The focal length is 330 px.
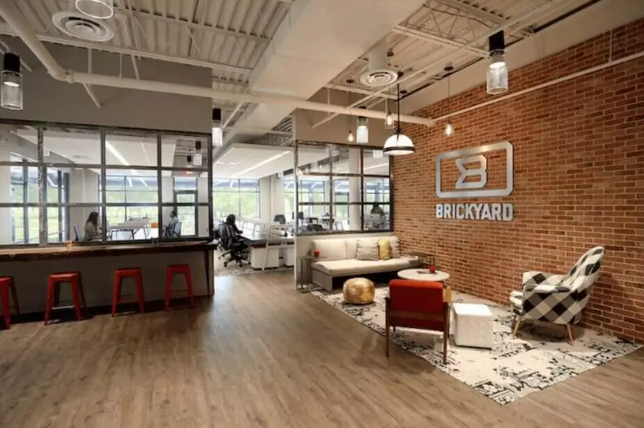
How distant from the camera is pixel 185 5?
358 centimetres

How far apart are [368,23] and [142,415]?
145 inches

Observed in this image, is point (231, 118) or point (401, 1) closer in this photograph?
point (401, 1)

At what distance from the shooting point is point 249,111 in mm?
5972

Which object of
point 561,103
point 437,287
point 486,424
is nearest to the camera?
point 486,424

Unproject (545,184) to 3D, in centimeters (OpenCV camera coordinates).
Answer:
(296, -39, 446)

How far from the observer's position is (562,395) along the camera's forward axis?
271 centimetres

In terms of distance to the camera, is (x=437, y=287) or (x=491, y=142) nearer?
(x=437, y=287)

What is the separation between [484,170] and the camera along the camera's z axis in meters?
5.28

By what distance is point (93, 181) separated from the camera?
33.3ft

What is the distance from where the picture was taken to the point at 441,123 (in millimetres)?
6126

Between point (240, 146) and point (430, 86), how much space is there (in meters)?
4.72

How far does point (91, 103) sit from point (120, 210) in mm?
7033

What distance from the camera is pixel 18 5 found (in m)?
3.46

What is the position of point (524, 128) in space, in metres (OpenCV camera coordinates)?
(2.84, -1.20, 4.71)

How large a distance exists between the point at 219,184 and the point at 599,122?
53.2 feet

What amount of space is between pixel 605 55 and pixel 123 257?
22.7 ft

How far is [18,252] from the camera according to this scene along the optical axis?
413 centimetres

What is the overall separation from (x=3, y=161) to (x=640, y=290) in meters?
8.02

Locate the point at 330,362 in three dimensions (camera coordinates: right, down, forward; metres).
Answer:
(0.08, 1.45, 3.24)

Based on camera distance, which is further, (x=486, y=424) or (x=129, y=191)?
(x=129, y=191)

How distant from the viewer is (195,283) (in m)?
5.59

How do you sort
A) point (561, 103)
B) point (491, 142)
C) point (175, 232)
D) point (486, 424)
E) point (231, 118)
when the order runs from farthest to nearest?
1. point (231, 118)
2. point (175, 232)
3. point (491, 142)
4. point (561, 103)
5. point (486, 424)
